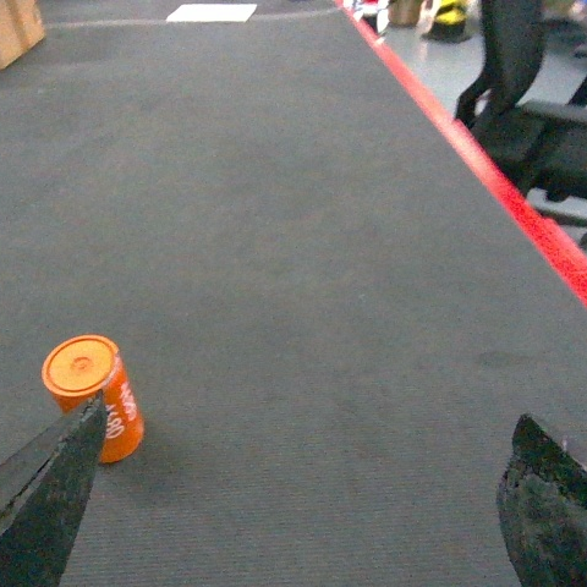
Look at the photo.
**Question:** Find the true width of the orange lid.
Options: 90 millimeters | 41 millimeters | 19 millimeters
**Answer:** 41 millimeters

**Question:** Say the depth of the orange lid.
Options: 410 millimeters | 286 millimeters
**Answer:** 286 millimeters

